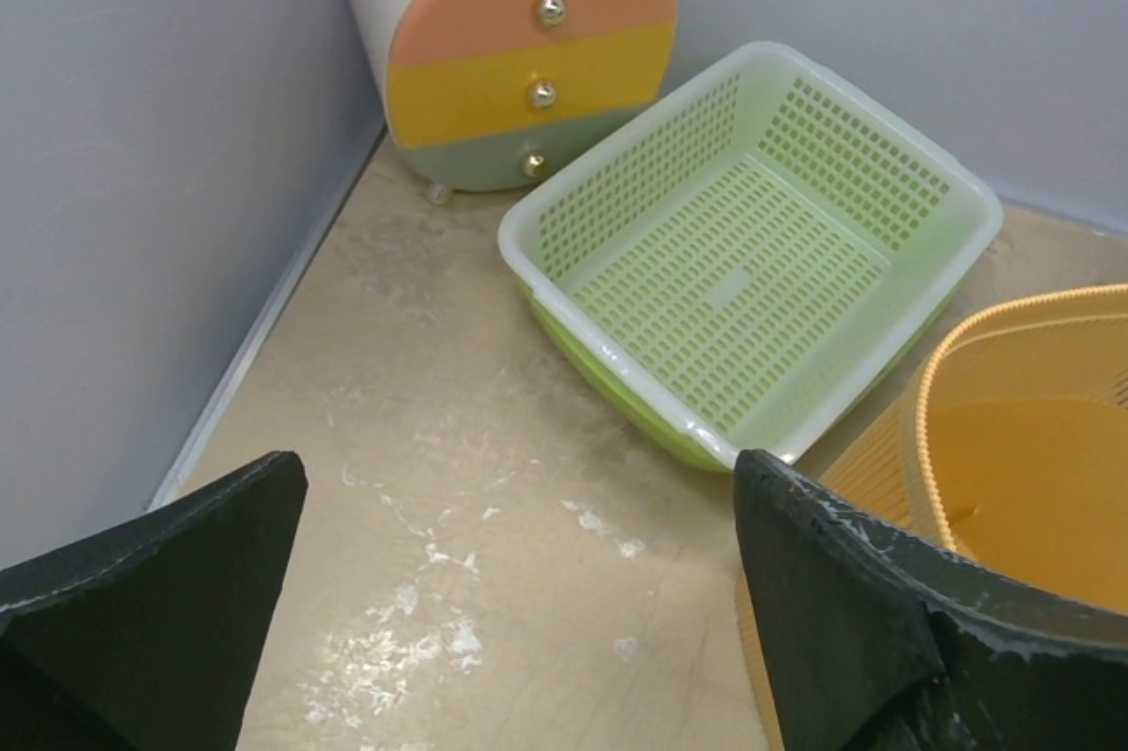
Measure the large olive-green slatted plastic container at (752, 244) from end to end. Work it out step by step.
True size ≈ 27.0 cm
Edge pixels: (620, 130), (882, 370)
Apparent size = √((882 - 620)² + (370 - 130)²) = 355 px
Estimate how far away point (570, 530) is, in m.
0.551
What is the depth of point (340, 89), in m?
0.676
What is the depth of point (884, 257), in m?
0.684
